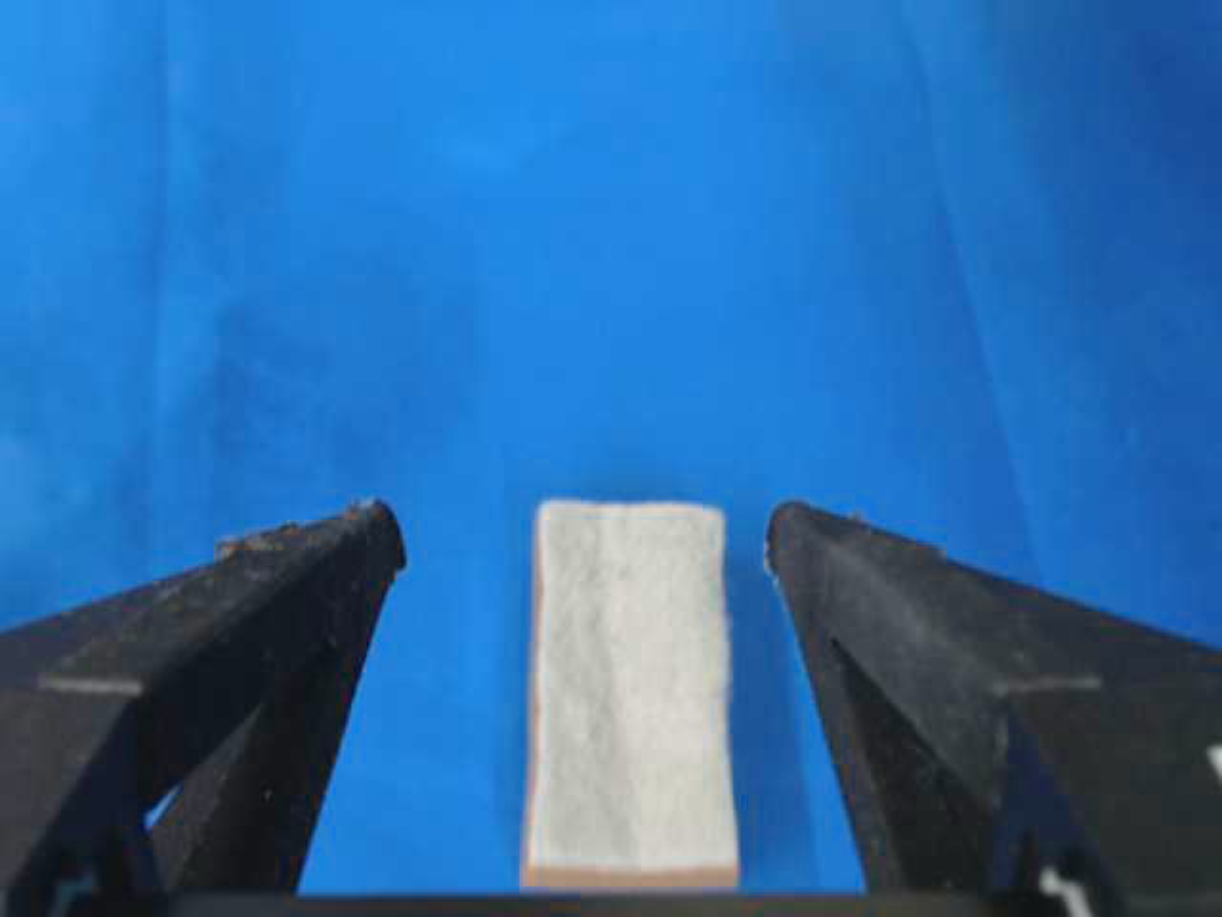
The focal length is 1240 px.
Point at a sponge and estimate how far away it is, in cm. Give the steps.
Location: (629, 690)
Endpoints: (527, 694), (730, 694)
Apparent size = 730 - 527 = 203 px
True size ≈ 5.5 cm
Depth = focal length · true size / apparent size = 1240 · 5.5 / 203 = 33.6 cm
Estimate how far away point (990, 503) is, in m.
0.40
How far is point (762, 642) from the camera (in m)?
0.38
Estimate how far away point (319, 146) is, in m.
0.46
